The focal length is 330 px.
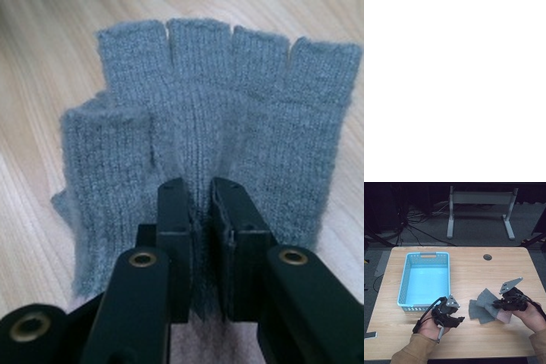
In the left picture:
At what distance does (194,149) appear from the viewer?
4.78 inches

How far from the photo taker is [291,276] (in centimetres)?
6.4

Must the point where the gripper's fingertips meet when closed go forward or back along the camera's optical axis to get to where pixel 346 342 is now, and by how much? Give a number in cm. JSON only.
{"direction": "back", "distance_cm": 6.4}

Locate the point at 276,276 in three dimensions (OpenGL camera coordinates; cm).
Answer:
(1.8, -1.8, -6.5)

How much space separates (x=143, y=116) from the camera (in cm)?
12.3

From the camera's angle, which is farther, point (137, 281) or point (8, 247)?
point (8, 247)

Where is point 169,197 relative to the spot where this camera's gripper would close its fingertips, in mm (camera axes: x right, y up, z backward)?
(-9, 2, 20)

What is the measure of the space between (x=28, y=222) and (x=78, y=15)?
5.38 inches

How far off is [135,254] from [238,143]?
0.074 meters

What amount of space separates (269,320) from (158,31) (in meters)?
0.116

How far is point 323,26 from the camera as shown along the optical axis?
0.212 m

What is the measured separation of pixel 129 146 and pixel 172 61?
43 mm

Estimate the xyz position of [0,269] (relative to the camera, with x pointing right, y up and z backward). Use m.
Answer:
(-0.094, -0.045, -0.167)

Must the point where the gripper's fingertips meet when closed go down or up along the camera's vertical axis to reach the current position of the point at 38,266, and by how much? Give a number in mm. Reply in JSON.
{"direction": "down", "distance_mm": 37}

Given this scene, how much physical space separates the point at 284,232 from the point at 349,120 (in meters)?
0.107

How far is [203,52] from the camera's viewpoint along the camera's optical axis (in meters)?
0.137

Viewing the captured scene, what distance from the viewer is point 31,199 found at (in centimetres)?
17.8

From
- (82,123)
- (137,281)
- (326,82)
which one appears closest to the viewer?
(137,281)

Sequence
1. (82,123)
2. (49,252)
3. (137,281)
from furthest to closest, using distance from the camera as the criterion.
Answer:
(49,252), (82,123), (137,281)

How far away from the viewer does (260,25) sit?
0.695 feet

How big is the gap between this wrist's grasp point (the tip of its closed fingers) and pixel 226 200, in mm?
23

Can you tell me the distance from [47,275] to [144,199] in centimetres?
8.4

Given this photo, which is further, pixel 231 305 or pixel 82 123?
pixel 82 123

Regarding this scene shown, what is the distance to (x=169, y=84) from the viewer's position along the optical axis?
0.131m

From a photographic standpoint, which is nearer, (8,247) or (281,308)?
(281,308)

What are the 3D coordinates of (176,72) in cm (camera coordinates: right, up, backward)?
(-0.2, 4.4, -13.3)

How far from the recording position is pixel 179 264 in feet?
0.245
